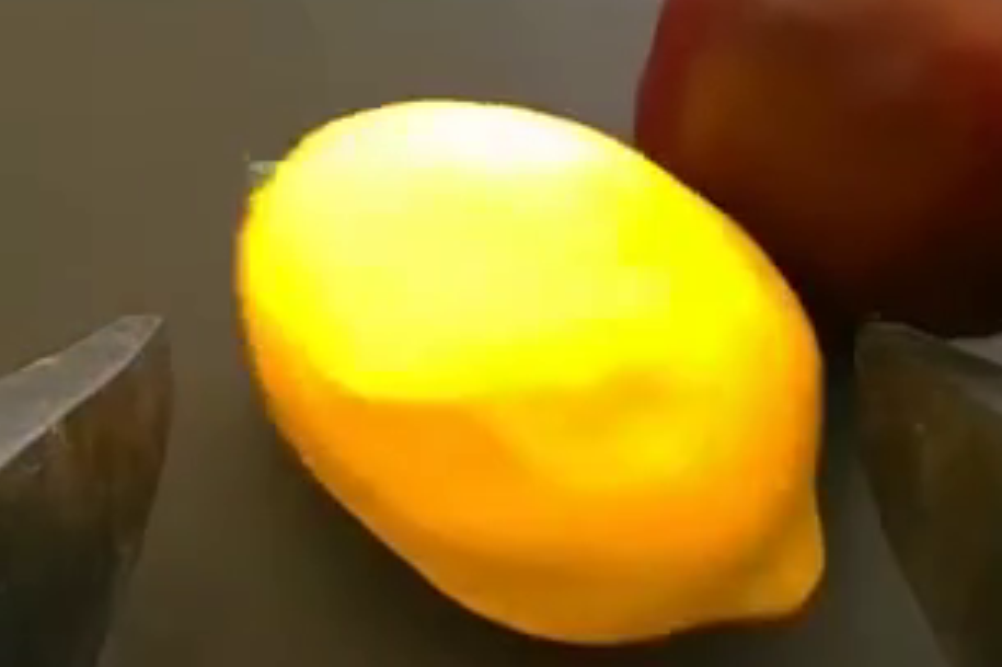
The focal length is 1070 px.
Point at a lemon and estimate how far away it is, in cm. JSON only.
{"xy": [527, 366], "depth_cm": 9.7}
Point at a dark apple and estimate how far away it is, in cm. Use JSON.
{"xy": [974, 24], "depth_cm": 9.6}
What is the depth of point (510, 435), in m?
0.096
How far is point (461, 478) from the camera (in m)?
0.098
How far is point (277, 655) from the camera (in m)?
0.121
